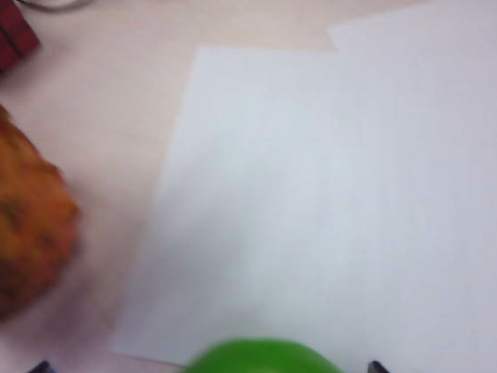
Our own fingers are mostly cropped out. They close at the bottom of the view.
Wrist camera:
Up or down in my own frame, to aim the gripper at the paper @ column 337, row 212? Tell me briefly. Shift down.
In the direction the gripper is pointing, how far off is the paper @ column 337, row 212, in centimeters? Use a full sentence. The axial distance from the jaws to the paper @ column 337, row 212 is 12.1 cm.
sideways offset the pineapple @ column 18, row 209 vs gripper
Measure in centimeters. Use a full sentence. The lateral shift required before the jaws line up with the pineapple @ column 18, row 209 is 8.3 cm left.
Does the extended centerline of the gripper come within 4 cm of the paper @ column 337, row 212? no
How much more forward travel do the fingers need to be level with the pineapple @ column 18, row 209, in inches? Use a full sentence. The remaining forward travel before the fingers are even with the pineapple @ column 18, row 209 is 2.8 in.
